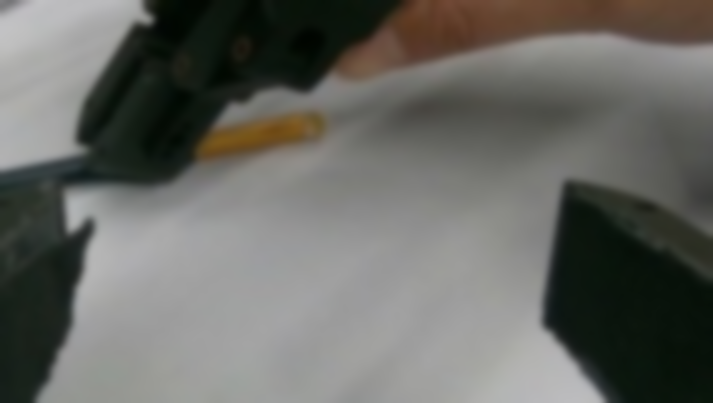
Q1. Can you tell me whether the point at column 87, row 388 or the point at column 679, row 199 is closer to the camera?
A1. point at column 87, row 388

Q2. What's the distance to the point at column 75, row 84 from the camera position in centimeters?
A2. 21.4

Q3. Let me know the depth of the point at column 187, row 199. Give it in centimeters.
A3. 19.5

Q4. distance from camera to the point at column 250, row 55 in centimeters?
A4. 15.5

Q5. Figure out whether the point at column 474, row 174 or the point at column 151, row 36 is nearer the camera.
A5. point at column 151, row 36

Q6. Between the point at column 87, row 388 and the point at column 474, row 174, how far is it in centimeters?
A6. 13.2

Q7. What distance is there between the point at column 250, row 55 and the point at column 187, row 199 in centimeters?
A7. 5.7

